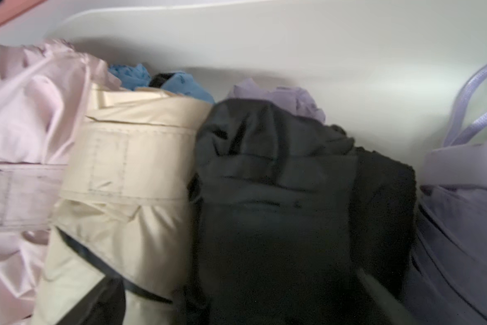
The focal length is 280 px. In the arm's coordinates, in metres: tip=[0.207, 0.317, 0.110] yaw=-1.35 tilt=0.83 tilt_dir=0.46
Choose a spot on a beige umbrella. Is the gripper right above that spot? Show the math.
Beige umbrella: pixel (127, 160)
Where the gripper would land: (272, 263)
Offset right in the image ≈ -0.045 m
Offset up in the image ≈ 0.043 m
Image right, in the arm's axes = (cos(yaw), sin(yaw)) = (cos(-1.35), sin(-1.35)) = (0.219, -0.976)
Image up, in the arm's axes = (-sin(yaw), cos(yaw)) = (0.976, 0.219)
Move = offset right * image right + offset up * image up = -0.045 * (0.219, -0.976) + 0.043 * (0.976, 0.219) = (0.032, 0.053) m
New position = tip + move = (0.207, 0.317) + (0.032, 0.053) = (0.239, 0.370) m
Length of the move = sqrt(0.032^2 + 0.053^2) = 0.062 m
Lined up (within 0.02 m)? 0.062 >= 0.02, so no
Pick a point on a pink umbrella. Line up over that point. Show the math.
Pink umbrella: pixel (8, 152)
Where the gripper would land: (272, 263)
Offset right in the image ≈ -0.120 m
Offset up in the image ≈ 0.051 m
Image right, in the arm's axes = (cos(yaw), sin(yaw)) = (cos(-1.35), sin(-1.35)) = (0.219, -0.976)
Image up, in the arm's axes = (-sin(yaw), cos(yaw)) = (0.976, 0.219)
Move = offset right * image right + offset up * image up = -0.120 * (0.219, -0.976) + 0.051 * (0.976, 0.219) = (0.023, 0.128) m
New position = tip + move = (0.207, 0.317) + (0.023, 0.128) = (0.230, 0.445) m
Length of the move = sqrt(0.023^2 + 0.128^2) = 0.130 m
Lined up already (within 0.02 m)? 0.130 >= 0.02, so no
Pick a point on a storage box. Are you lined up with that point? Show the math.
Storage box: pixel (308, 31)
Where the gripper would land: (272, 263)
Offset right in the image ≈ 0.034 m
Offset up in the image ≈ 0.134 m
Image right, in the arm's axes = (cos(yaw), sin(yaw)) = (cos(-1.35), sin(-1.35)) = (0.219, -0.976)
Image up, in the arm's axes = (-sin(yaw), cos(yaw)) = (0.976, 0.219)
Move = offset right * image right + offset up * image up = 0.034 * (0.219, -0.976) + 0.134 * (0.976, 0.219) = (0.138, -0.004) m
New position = tip + move = (0.207, 0.317) + (0.138, -0.004) = (0.345, 0.313) m
Length of the move = sqrt(0.138^2 + (-0.004)^2) = 0.138 m
Lined up (within 0.02 m)? 0.138 >= 0.02, so no
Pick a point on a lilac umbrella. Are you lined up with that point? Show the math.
Lilac umbrella: pixel (479, 229)
Where the gripper would land: (272, 263)
Offset right in the image ≈ 0.098 m
Offset up in the image ≈ 0.019 m
Image right, in the arm's axes = (cos(yaw), sin(yaw)) = (cos(-1.35), sin(-1.35)) = (0.219, -0.976)
Image up, in the arm's axes = (-sin(yaw), cos(yaw)) = (0.976, 0.219)
Move = offset right * image right + offset up * image up = 0.098 * (0.219, -0.976) + 0.019 * (0.976, 0.219) = (0.040, -0.091) m
New position = tip + move = (0.207, 0.317) + (0.040, -0.091) = (0.247, 0.226) m
Length of the move = sqrt(0.040^2 + (-0.091)^2) = 0.099 m
Lined up (within 0.02 m)? 0.099 >= 0.02, so no
